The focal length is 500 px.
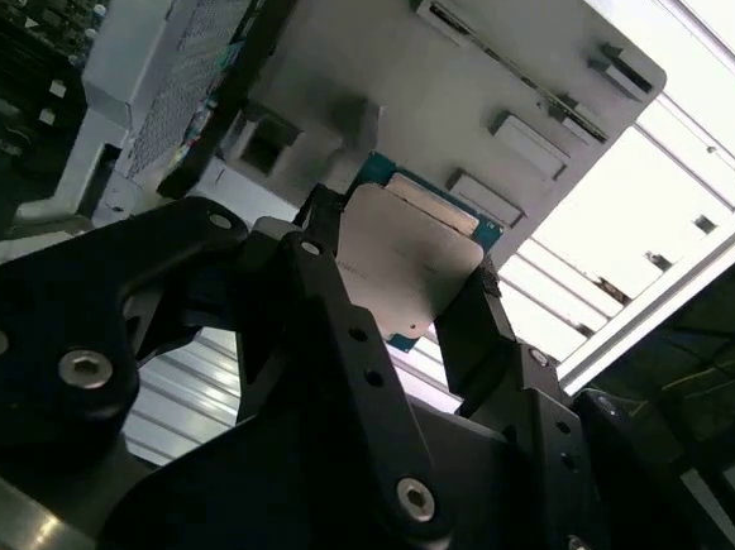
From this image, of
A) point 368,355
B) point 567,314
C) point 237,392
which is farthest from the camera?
point 237,392

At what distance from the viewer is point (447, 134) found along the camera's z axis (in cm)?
33.1

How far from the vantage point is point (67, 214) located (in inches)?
8.11

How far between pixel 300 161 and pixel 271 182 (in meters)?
0.026

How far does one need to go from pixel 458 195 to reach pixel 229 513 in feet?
0.994

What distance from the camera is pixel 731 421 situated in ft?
4.966

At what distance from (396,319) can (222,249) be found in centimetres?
7.1

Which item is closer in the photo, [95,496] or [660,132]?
[95,496]

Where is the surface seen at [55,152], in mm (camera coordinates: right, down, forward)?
(-194, -76, 309)

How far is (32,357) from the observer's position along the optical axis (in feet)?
0.200

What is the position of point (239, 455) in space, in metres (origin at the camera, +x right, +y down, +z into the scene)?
(-0.017, 0.024, 0.067)

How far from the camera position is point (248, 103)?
1.063 ft

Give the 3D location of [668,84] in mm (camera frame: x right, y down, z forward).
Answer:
(193, -122, 318)

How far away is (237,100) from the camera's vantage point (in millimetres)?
315

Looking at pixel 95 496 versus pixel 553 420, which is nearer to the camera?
pixel 95 496

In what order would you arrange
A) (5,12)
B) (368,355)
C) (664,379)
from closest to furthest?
(368,355) → (5,12) → (664,379)

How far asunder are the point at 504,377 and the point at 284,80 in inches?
10.31

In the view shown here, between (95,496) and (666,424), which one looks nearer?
(95,496)

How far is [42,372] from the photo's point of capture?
60 millimetres

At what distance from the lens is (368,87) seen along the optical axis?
1.043 feet

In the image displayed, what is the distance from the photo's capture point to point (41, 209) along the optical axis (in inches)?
8.08

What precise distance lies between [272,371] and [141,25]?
0.126 metres

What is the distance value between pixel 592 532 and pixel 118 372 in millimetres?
71
